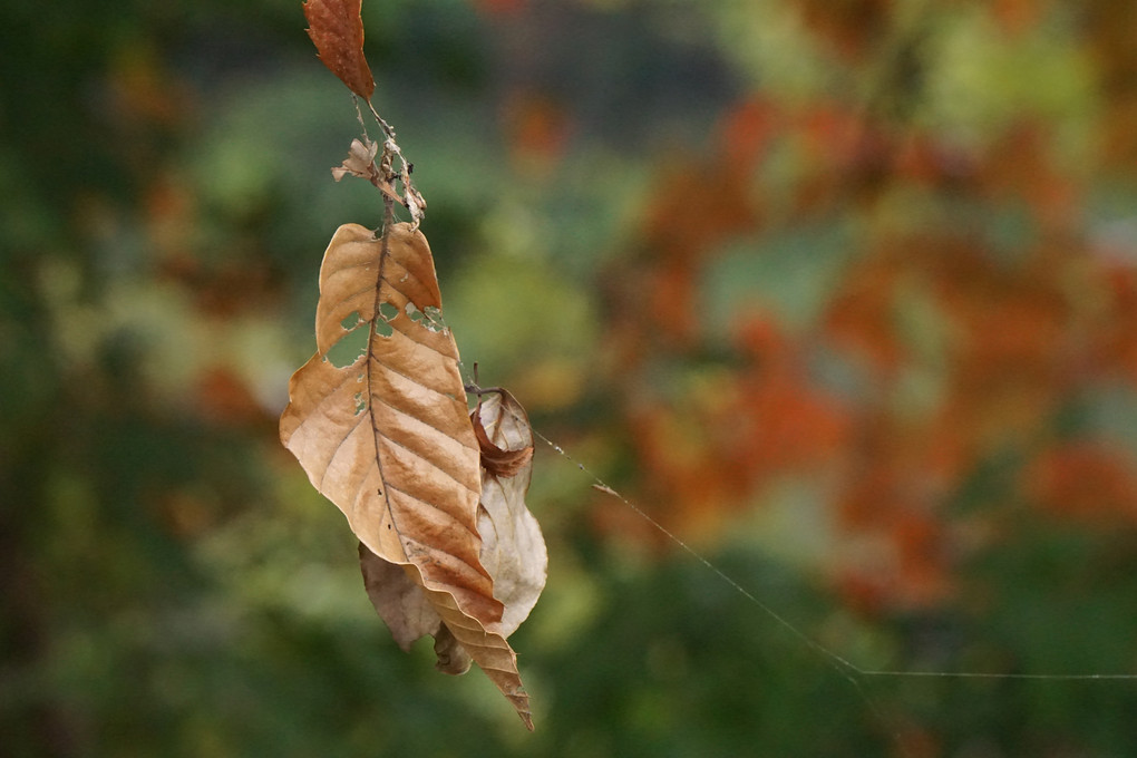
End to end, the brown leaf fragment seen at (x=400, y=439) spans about 8.8 centimetres.
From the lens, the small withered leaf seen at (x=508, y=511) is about 27.4 centimetres away.
